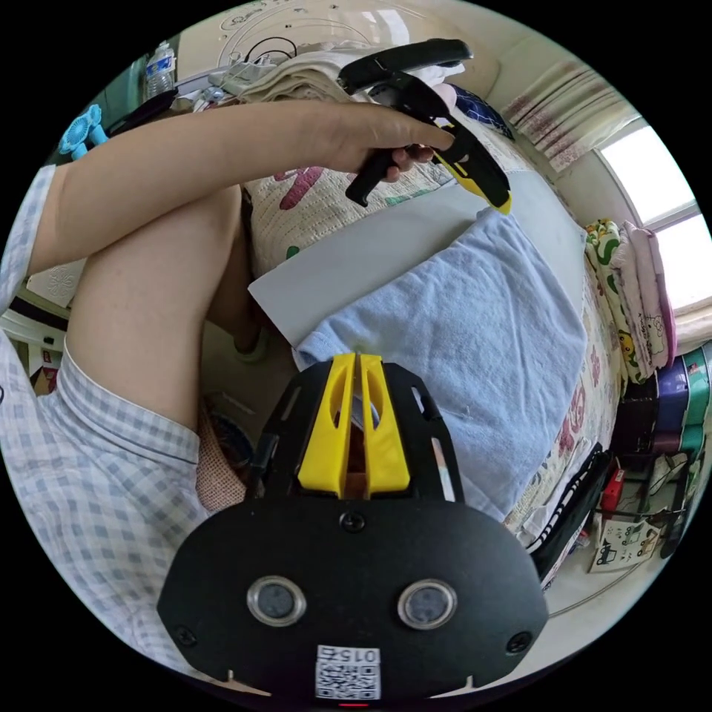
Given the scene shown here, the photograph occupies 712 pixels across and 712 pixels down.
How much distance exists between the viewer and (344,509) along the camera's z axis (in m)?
0.047

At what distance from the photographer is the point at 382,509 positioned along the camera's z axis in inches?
1.85

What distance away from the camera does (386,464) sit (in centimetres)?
6.4

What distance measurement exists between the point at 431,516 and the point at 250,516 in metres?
0.049

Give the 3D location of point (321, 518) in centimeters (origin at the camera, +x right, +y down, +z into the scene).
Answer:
(-0.8, 4.1, 4.5)

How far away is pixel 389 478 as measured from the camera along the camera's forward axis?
0.198 ft

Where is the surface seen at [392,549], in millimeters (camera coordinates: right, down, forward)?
(10, 45, 38)

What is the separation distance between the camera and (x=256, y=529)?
0.041 metres

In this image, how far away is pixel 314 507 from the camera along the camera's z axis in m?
0.048

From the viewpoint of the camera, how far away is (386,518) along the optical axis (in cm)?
4.5

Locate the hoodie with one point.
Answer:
[474, 334]

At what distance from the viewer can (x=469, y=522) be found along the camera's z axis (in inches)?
1.61
